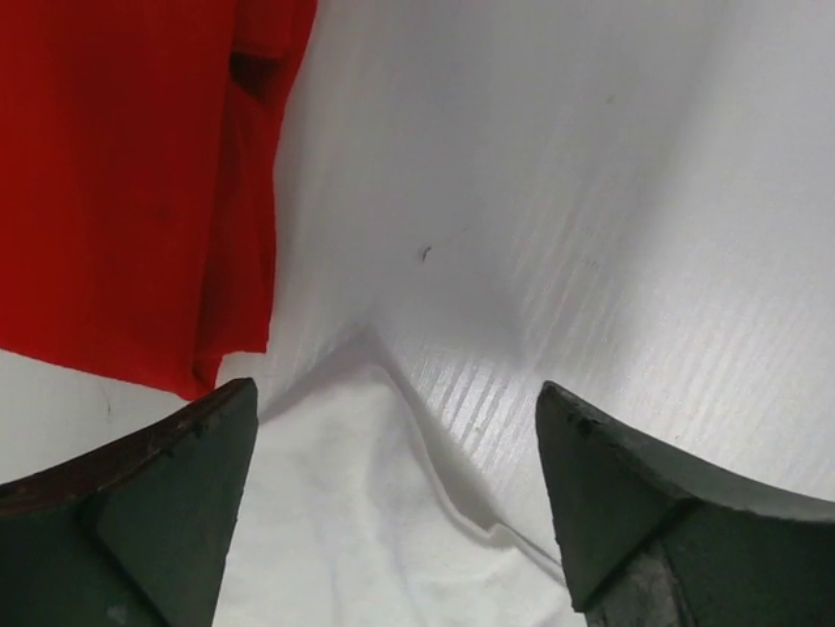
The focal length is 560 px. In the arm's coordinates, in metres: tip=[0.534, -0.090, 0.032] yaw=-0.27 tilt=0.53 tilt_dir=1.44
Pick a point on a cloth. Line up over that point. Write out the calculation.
Cloth: at (61, 124)
Going straight down, the gripper lands at: (397, 369)
Offset right in the picture ≈ -0.073 m
Offset up in the picture ≈ 0.067 m
Picture right, in the arm's axes = (cos(yaw), sin(yaw)) = (cos(-0.27), sin(-0.27)) = (0.964, -0.267)
Picture up, in the arm's axes = (-sin(yaw), cos(yaw)) = (0.267, 0.964)
Move = offset right × picture right + offset up × picture up = -0.073 × (0.964, -0.267) + 0.067 × (0.267, 0.964) = (-0.052, 0.084) m
New position = tip + move = (0.534, -0.090) + (-0.052, 0.084) = (0.482, -0.006) m
Length of the move = √((-0.052)² + 0.084²) = 0.099 m
Already lined up (within 0.02 m)? 0.099 ≥ 0.02, so no
